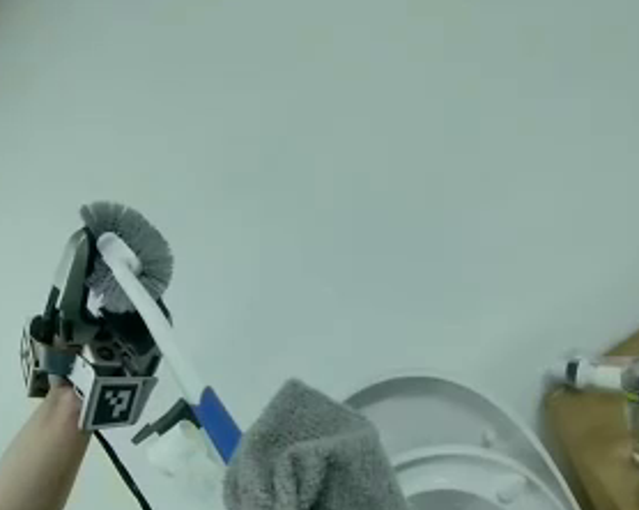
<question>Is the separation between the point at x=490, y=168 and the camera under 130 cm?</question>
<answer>Yes.</answer>
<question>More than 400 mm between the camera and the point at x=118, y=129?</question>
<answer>Yes.</answer>
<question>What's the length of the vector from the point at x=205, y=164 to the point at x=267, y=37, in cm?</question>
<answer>28.0</answer>
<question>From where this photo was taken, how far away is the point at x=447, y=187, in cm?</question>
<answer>62.2</answer>
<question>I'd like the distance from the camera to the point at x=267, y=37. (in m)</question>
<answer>0.663</answer>
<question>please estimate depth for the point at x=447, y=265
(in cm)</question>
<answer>63.2</answer>
